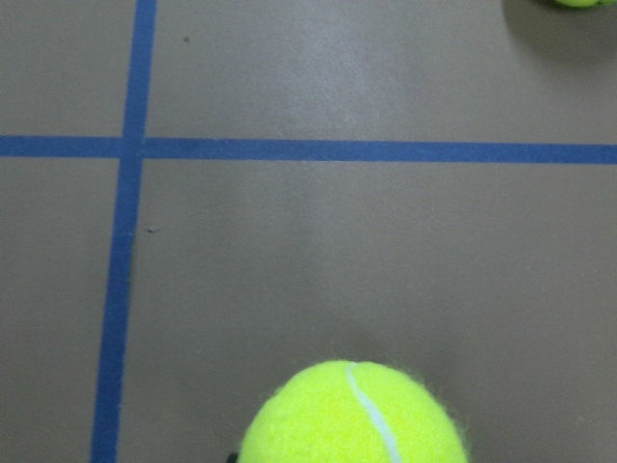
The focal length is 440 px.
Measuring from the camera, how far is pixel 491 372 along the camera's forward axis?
19.0 cm

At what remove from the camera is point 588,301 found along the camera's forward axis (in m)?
0.20

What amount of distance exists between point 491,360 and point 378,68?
149 millimetres

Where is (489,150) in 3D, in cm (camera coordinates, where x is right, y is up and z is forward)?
(8.8, 3.8, 21.6)

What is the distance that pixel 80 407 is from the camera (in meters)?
0.18

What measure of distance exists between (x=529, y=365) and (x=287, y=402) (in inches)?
4.71

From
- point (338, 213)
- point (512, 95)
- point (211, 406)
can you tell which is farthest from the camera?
point (512, 95)

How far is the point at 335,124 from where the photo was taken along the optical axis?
21.7 cm

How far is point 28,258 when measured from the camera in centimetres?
19.3

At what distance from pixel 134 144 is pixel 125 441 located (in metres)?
0.13

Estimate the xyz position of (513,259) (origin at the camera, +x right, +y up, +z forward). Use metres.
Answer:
(0.094, -0.014, 0.203)

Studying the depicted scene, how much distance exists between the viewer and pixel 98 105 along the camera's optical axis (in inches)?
8.40

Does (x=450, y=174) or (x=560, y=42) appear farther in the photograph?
(x=560, y=42)

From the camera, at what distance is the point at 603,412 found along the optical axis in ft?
0.62

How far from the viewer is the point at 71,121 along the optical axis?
0.21m

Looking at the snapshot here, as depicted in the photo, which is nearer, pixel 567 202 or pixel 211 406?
pixel 211 406

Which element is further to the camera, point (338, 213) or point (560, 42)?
point (560, 42)

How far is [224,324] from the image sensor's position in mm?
190

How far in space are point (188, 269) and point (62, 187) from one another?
70mm

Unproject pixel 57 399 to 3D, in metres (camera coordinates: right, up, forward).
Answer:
(-0.101, -0.069, 0.179)

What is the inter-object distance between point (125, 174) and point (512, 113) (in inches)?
7.48

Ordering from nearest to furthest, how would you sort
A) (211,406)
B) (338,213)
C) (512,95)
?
(211,406) < (338,213) < (512,95)

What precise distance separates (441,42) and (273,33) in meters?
0.09
